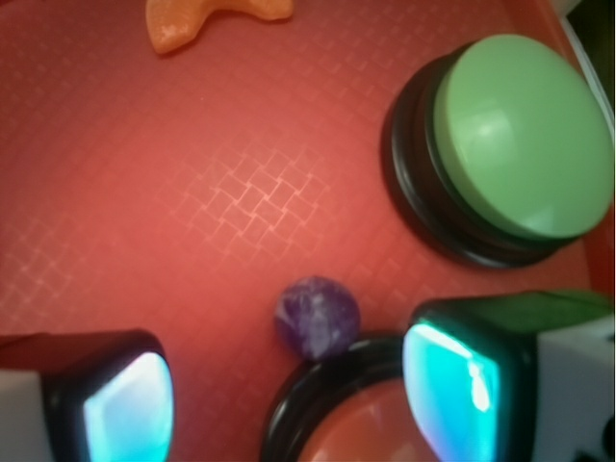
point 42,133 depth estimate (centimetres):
11.9
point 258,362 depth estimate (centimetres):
11.2
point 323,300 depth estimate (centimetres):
9.2
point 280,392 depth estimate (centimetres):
10.7
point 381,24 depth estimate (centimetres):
13.7
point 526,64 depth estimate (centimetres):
9.9
